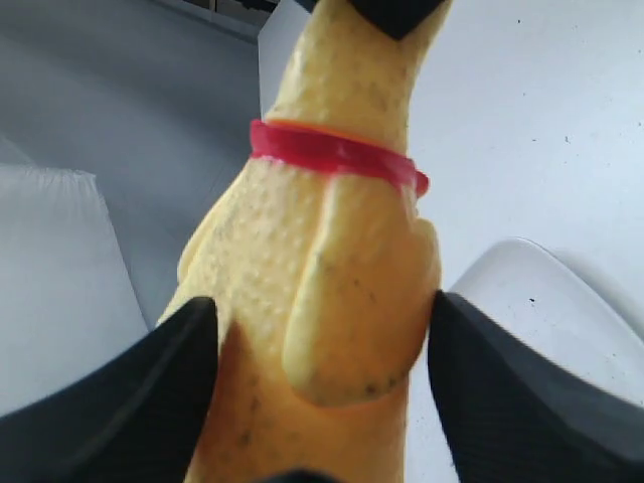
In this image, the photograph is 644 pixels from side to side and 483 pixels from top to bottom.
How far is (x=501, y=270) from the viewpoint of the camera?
1.101 ft

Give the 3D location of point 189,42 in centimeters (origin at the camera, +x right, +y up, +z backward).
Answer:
(-20.6, 27.8, -78.7)

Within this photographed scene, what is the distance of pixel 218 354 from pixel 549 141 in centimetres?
28.2

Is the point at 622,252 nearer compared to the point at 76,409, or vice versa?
the point at 76,409

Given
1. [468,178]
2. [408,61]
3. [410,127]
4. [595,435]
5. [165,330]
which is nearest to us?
[595,435]

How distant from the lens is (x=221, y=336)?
112 millimetres

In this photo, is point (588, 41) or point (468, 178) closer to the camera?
point (588, 41)

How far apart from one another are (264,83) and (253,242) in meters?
0.581

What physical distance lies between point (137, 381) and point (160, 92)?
0.746 metres

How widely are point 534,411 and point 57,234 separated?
0.695 m

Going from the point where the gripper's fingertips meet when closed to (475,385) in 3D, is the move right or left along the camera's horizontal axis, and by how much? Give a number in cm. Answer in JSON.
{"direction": "right", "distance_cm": 2.7}

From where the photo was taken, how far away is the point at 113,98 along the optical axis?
724mm

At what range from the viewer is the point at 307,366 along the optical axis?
9.8 centimetres

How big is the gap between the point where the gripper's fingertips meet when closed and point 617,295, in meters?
0.223

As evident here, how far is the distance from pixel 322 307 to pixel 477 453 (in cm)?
3.9

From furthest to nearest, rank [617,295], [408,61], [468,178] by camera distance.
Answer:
1. [468,178]
2. [617,295]
3. [408,61]

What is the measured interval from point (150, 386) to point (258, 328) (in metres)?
0.032

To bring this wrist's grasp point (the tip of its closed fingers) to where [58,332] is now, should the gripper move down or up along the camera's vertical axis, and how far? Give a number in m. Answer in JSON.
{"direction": "down", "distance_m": 0.113}

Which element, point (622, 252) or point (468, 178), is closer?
point (622, 252)

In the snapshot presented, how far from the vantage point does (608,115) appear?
0.292m

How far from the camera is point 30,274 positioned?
2.075ft

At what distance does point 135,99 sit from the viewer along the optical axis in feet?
2.424

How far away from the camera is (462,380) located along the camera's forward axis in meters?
0.100

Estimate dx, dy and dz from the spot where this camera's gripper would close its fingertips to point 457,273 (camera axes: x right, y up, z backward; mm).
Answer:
(101, -9, -251)

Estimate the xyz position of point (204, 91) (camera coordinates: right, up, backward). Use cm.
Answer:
(-18.4, 20.4, -79.1)

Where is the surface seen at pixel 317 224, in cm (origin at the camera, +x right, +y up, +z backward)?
(-0.1, -0.1, -10.5)

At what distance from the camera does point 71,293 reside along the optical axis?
0.654 m
